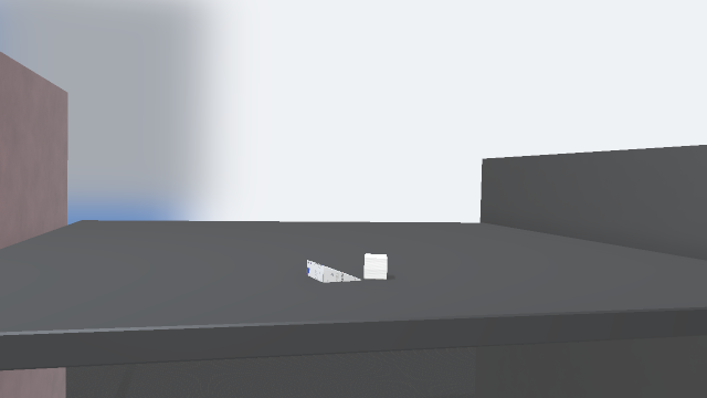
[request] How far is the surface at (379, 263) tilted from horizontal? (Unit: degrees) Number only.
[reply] 89
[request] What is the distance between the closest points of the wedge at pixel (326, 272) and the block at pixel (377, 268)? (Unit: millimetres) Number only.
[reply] 4
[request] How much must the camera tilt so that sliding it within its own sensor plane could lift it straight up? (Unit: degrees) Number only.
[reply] 2
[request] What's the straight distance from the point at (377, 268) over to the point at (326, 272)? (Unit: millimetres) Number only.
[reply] 68
